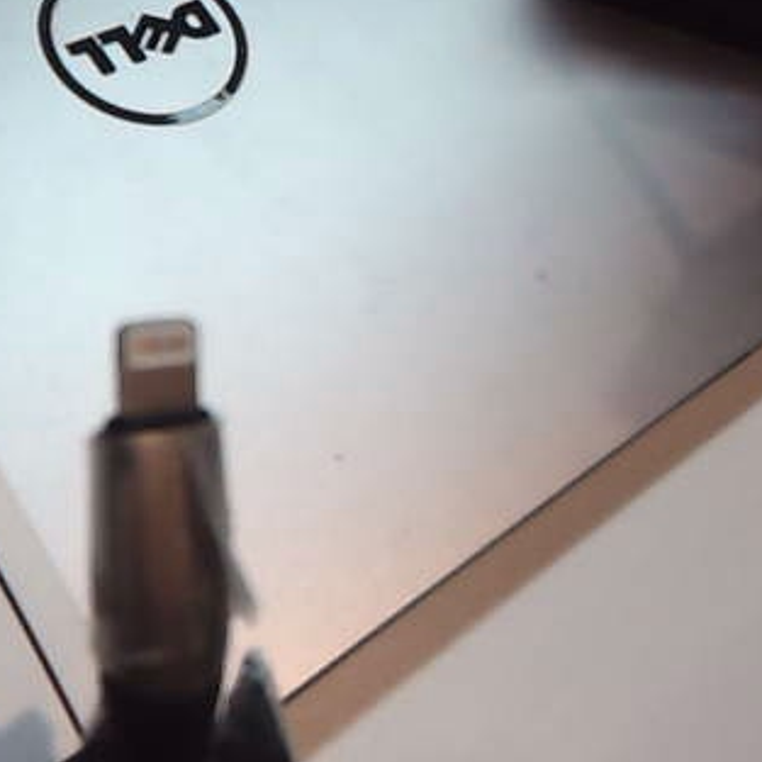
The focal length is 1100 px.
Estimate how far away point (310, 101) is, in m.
0.22
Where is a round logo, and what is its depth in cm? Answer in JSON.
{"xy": [142, 37], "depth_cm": 21.4}
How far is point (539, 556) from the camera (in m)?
0.21
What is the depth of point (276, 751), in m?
0.08
